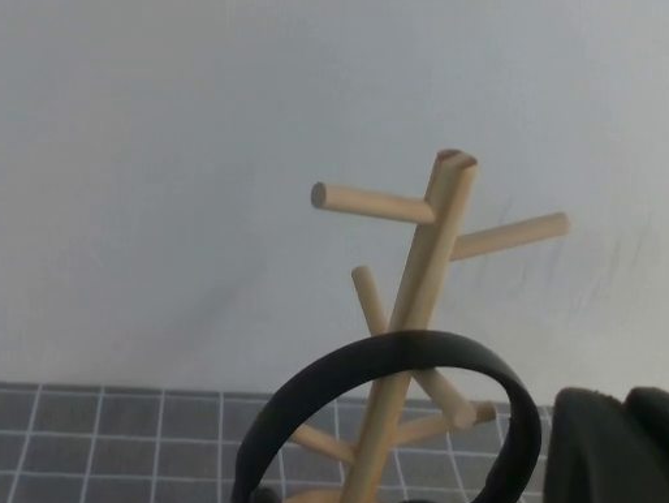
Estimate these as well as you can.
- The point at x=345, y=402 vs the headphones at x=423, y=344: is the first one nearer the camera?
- No.
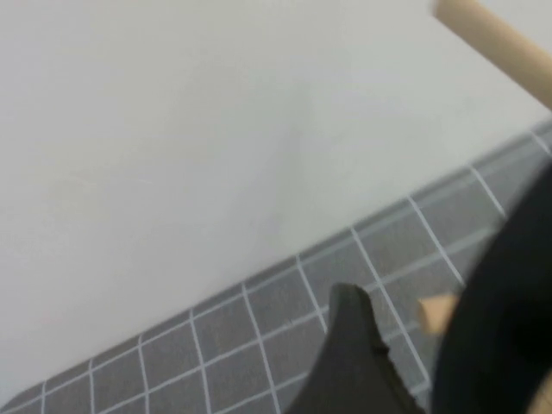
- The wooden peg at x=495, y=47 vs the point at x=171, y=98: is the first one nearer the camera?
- Yes.
